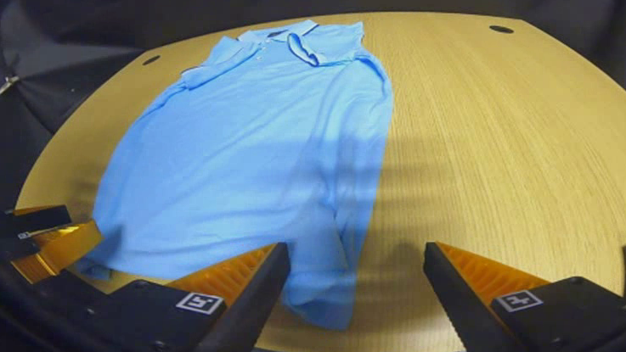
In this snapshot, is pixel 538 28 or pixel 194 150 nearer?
pixel 194 150

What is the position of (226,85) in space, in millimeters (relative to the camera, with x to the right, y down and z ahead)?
(-142, -157, 365)

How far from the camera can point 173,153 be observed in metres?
0.282

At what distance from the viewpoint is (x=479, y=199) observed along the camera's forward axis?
17.2 cm

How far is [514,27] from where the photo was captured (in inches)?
14.56

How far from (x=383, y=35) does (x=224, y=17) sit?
0.478m

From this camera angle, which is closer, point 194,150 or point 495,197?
point 495,197

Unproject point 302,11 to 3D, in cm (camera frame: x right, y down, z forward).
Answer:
(-4.8, -48.6, 54.2)

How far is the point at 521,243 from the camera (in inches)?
5.45

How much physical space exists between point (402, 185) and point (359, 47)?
30.0cm

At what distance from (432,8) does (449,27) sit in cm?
15.9

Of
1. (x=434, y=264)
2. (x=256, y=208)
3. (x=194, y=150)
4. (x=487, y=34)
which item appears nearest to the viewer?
(x=434, y=264)

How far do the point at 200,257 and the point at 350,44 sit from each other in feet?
1.353

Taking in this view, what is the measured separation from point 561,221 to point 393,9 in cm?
65.3

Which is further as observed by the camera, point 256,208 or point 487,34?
point 487,34

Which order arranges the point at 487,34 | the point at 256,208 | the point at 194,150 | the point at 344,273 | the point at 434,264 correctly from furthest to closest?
the point at 487,34 > the point at 194,150 > the point at 256,208 > the point at 344,273 > the point at 434,264

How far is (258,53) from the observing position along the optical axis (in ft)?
1.392

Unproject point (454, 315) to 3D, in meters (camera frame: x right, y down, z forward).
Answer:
(0.058, 0.073, 0.083)

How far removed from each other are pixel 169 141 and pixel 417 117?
1.018ft

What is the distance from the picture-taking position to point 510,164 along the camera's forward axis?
181 millimetres

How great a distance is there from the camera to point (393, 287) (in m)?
0.151

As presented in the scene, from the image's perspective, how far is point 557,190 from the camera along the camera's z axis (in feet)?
0.487

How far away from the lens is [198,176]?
9.84 inches
